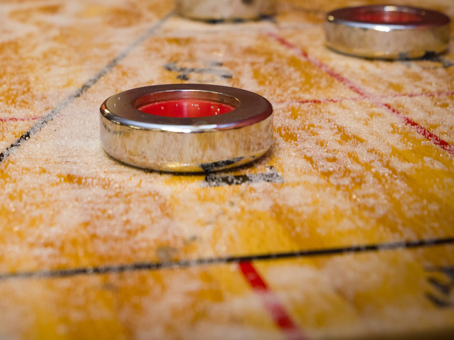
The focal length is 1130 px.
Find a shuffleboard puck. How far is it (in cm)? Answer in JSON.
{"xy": [186, 126], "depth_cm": 36.6}
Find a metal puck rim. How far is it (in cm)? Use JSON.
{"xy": [220, 122], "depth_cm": 36.9}
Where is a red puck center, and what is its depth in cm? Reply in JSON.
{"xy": [186, 107], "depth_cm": 41.3}
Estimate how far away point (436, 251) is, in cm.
32.7
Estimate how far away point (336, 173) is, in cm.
37.7
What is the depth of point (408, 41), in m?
0.51
